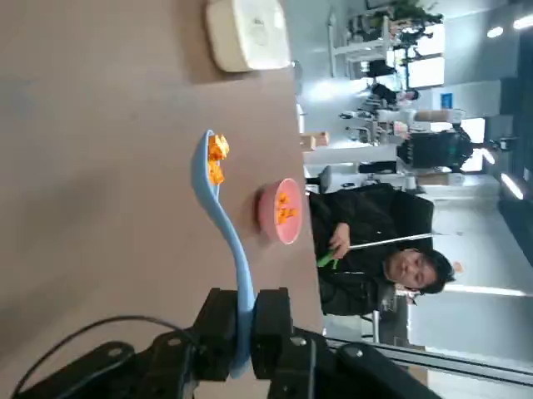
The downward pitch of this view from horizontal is 25 deg.
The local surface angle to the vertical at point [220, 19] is 7 deg.
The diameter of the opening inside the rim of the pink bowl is 5 inches.
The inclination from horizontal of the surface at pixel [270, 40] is 2 deg.
